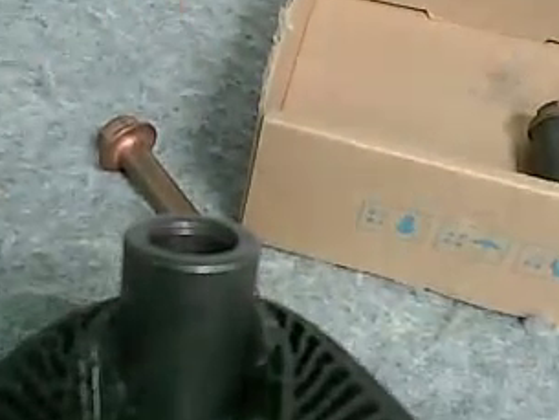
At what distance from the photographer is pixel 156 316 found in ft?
0.353

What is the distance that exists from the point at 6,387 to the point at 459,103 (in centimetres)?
24.4

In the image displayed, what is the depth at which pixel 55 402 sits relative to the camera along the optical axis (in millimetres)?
99

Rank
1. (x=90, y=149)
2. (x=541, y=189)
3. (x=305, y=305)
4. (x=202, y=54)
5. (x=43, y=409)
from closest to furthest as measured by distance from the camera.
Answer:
(x=43, y=409)
(x=541, y=189)
(x=305, y=305)
(x=90, y=149)
(x=202, y=54)

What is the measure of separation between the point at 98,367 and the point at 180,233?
0.021 m

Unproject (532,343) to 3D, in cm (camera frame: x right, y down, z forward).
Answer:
(7.2, 3.8, 24.6)

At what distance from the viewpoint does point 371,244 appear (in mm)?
241

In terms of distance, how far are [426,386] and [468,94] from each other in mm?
131

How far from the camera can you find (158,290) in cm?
10.6

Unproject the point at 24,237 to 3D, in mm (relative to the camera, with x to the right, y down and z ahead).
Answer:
(-75, 8, 240)

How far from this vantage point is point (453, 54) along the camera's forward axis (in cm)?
33.5

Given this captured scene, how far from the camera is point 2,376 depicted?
10.1 cm

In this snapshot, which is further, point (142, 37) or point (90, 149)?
point (142, 37)

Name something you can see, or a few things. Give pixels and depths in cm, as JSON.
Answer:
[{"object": "dark sleeve", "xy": [176, 408], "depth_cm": 11.1}, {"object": "loose bolt", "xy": [140, 165], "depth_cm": 25.3}]

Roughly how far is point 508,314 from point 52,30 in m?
0.191

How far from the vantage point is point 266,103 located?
8.67 inches

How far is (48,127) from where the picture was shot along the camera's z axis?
272 millimetres
